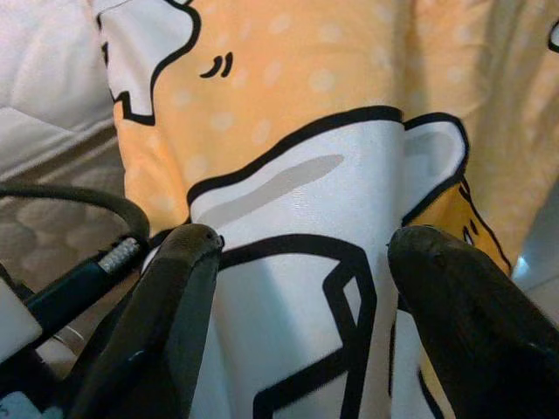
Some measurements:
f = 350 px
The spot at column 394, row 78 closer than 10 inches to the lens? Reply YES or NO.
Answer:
YES
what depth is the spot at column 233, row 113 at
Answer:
About 14.2 centimeters.
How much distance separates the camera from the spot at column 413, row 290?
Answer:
Roughly 9.2 centimeters from the viewpoint.
